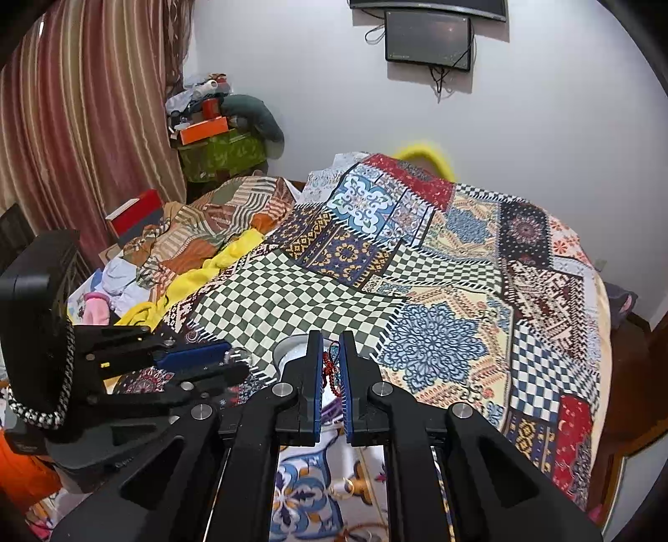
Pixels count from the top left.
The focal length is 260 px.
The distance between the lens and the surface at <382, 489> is 0.154 meters.
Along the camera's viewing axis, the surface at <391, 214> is 0.508 meters out.
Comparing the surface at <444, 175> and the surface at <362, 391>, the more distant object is the surface at <444, 175>.
